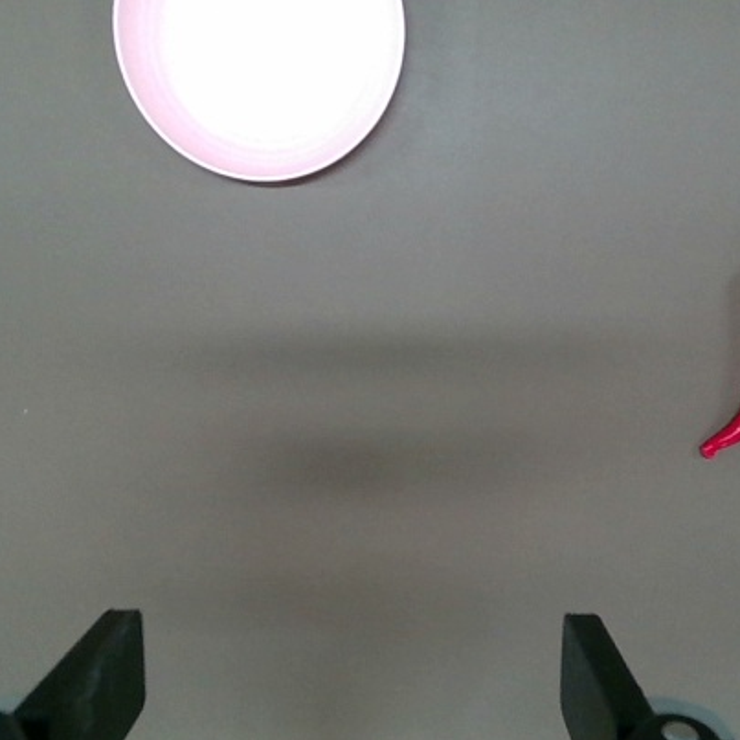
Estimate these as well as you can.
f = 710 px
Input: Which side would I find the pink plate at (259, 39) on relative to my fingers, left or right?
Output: left
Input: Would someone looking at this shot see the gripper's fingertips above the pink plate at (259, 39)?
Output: no
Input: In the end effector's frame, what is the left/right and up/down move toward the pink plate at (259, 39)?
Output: left: 8.9 cm / up: 25.6 cm
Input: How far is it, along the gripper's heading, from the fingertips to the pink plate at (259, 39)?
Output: 35.7 cm
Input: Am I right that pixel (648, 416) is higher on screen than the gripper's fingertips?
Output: yes
